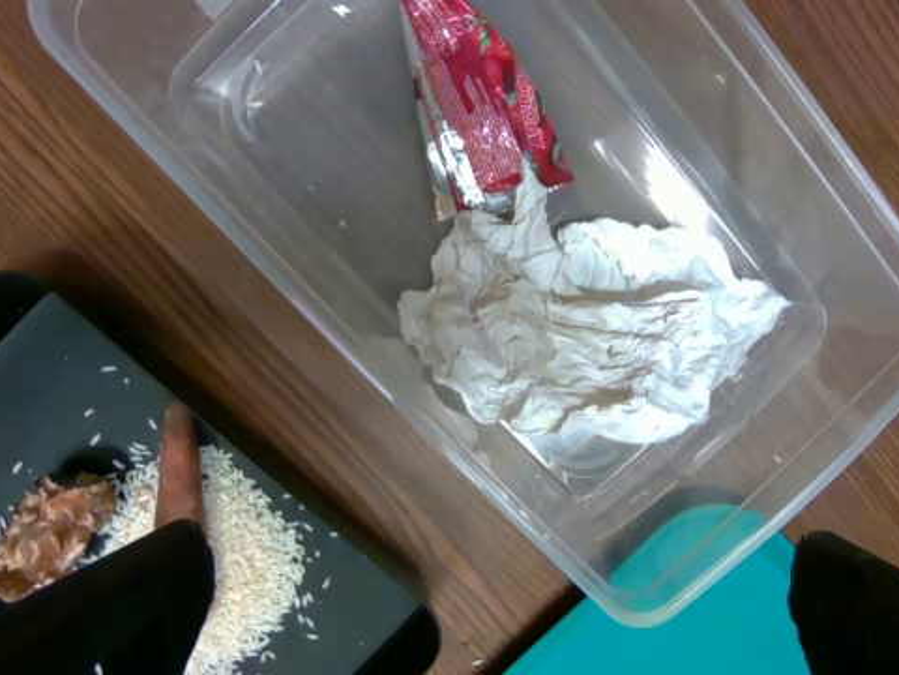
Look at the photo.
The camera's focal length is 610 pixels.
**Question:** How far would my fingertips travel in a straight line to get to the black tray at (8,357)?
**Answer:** Approximately 31.0 cm

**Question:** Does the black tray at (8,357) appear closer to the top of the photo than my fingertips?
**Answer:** Yes

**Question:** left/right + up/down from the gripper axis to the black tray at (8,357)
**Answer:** 24.0 cm to the left, 6.3 cm down

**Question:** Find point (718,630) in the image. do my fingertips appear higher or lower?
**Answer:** Higher

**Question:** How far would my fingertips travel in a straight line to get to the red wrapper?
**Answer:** Approximately 21.8 cm

